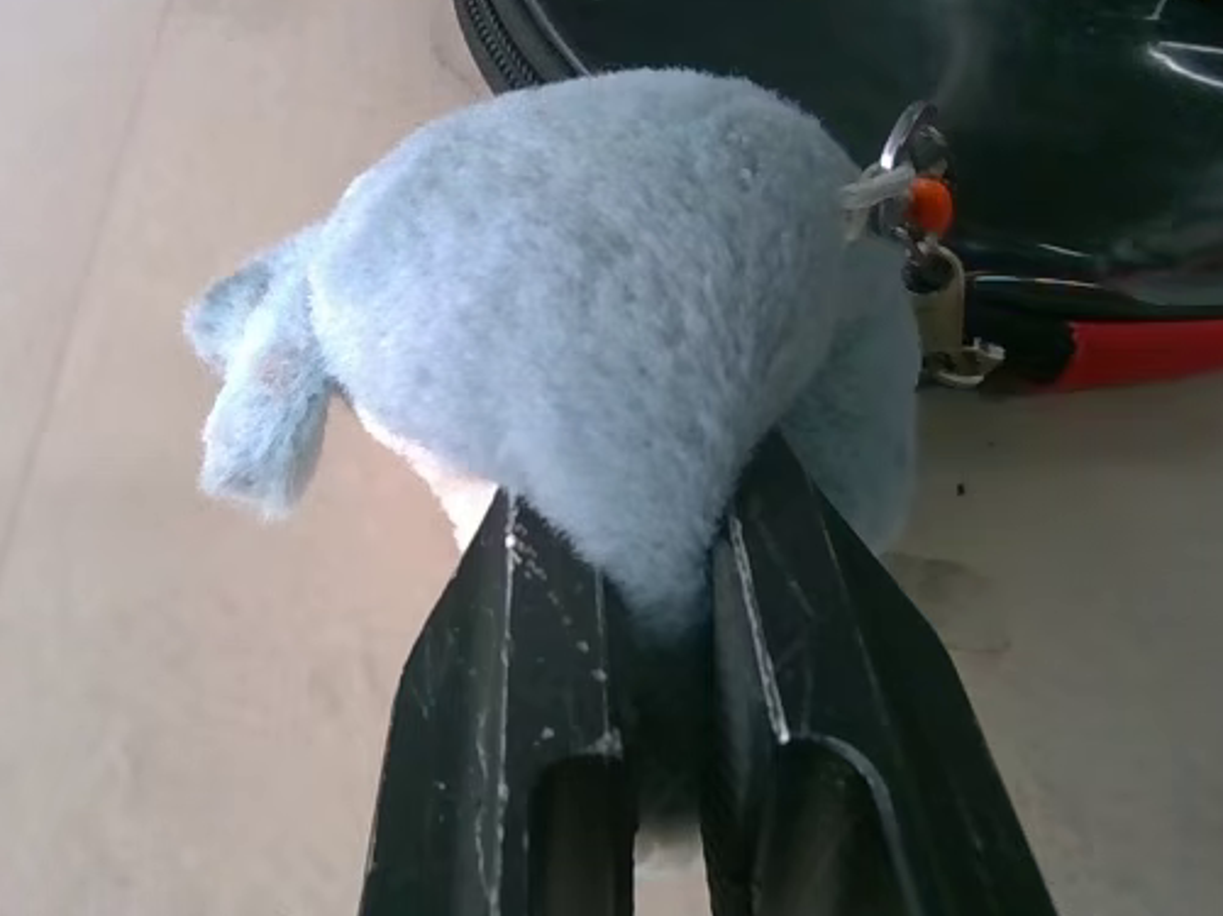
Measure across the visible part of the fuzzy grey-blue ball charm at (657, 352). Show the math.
Actual span ~ 7.0 cm
Edge pixels: (219, 394), (914, 328)
Apparent span = sqrt((914 - 219)**2 + (394 - 328)**2) = 698 px
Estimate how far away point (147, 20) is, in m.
0.185
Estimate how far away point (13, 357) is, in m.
0.147
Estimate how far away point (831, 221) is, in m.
0.082
